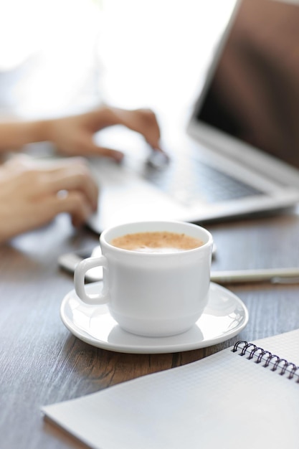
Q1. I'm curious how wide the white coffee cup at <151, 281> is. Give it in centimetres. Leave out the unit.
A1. 8.6

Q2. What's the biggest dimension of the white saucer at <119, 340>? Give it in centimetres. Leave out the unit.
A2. 14.2

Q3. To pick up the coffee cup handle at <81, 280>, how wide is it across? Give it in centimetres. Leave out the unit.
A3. 2.8

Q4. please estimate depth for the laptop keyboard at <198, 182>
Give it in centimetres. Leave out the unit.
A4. 118.1

